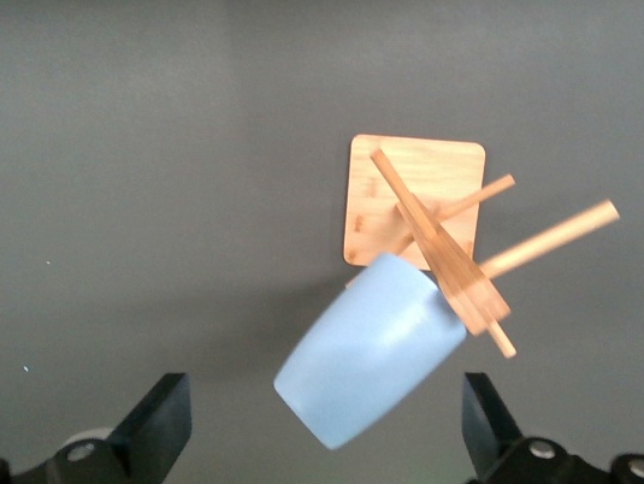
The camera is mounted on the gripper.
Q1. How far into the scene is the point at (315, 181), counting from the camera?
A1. 22.6 in

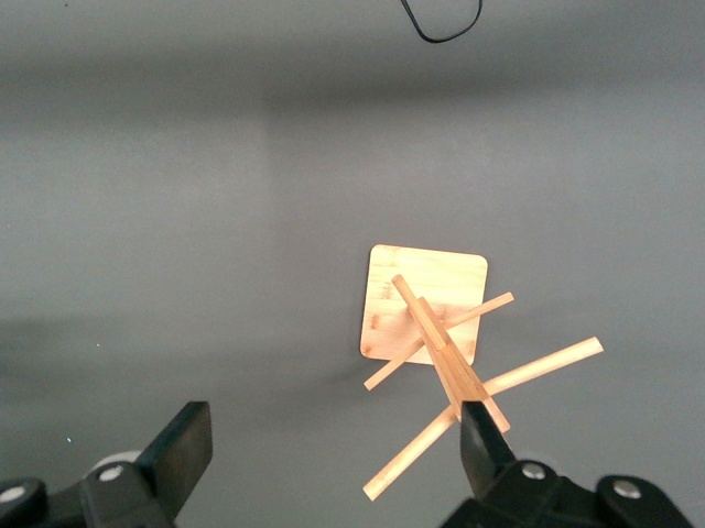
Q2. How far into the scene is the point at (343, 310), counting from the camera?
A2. 23.9 in

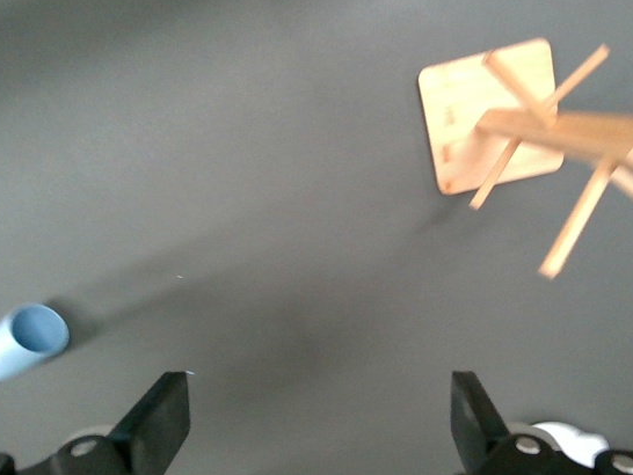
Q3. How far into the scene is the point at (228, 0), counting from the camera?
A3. 21.3 in

